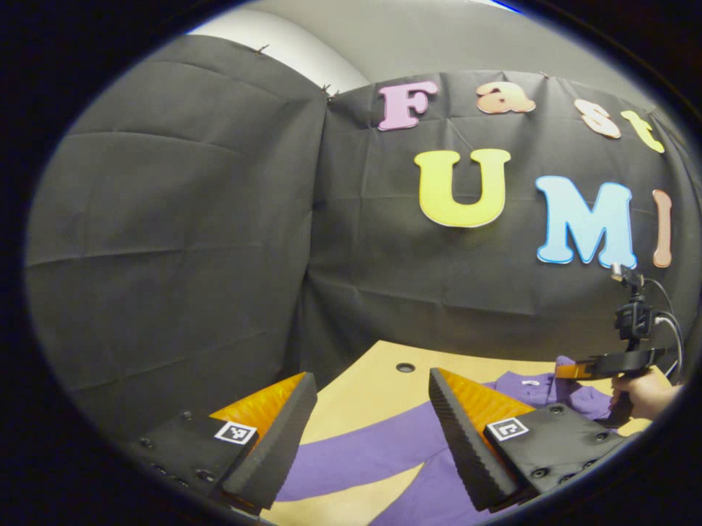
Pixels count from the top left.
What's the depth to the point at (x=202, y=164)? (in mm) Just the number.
688
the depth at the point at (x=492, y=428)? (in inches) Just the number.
2.2
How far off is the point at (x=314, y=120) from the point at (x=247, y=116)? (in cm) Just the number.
48.9
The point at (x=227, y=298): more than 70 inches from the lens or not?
no
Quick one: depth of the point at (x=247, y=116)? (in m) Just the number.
0.803
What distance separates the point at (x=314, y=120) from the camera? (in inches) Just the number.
45.8
